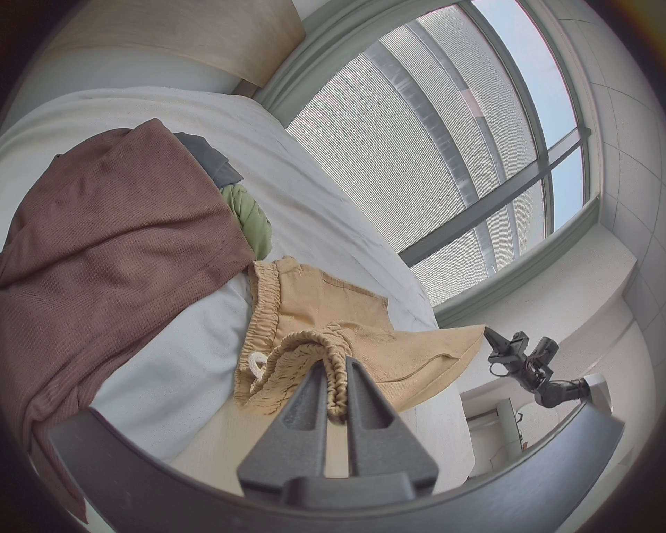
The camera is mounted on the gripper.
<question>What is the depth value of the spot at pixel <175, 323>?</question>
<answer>Around 4.4 in.</answer>
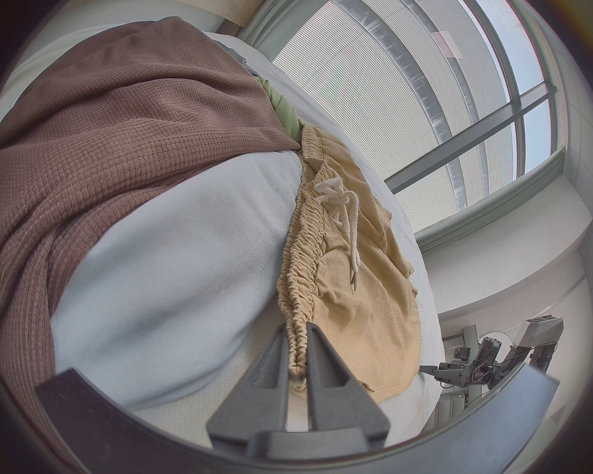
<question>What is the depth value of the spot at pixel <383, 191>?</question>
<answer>Around 32.8 in.</answer>
